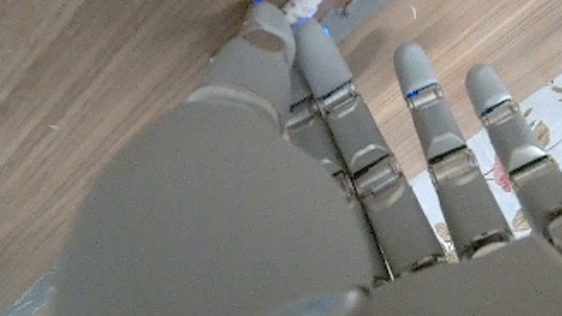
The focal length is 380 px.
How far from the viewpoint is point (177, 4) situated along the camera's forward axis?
0.130m

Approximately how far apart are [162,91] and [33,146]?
0.046 metres

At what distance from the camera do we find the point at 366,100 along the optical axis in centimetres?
22.3

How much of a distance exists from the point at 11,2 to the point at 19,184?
0.079 meters

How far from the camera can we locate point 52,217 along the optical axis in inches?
7.87

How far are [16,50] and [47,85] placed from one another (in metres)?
0.014

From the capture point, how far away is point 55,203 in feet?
0.629

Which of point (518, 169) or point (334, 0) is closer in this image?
point (518, 169)

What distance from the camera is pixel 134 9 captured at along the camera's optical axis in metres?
0.127

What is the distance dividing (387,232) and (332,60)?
0.055 m

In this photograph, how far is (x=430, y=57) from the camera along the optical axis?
0.208 meters

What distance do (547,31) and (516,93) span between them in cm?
8.8

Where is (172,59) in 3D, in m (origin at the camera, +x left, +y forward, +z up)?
(0.035, 0.147, 0.031)

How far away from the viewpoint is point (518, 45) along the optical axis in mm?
240

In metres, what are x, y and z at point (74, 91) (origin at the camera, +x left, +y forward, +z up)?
(0.064, 0.145, 0.020)

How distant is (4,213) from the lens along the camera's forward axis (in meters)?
0.185

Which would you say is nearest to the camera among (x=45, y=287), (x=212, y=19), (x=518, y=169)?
(x=518, y=169)

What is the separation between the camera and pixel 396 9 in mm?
166

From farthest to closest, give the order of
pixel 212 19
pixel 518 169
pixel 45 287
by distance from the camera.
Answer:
pixel 45 287 > pixel 212 19 > pixel 518 169

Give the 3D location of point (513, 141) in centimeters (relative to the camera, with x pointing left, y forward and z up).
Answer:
(-7.3, 10.8, 0.5)

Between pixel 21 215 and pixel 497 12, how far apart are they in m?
0.247

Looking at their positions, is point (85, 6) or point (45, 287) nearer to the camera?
point (85, 6)

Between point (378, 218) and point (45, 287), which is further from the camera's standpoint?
point (45, 287)
